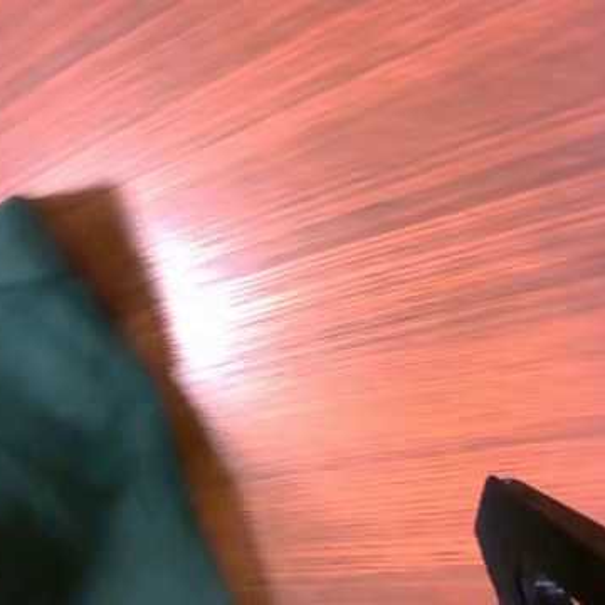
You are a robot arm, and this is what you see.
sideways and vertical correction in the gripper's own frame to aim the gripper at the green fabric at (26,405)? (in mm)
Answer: The gripper should go 119 mm left and 107 mm down.
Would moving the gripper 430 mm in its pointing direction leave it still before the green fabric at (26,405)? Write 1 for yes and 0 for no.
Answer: 0
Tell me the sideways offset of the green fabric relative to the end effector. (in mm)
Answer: Close to 119 mm left.
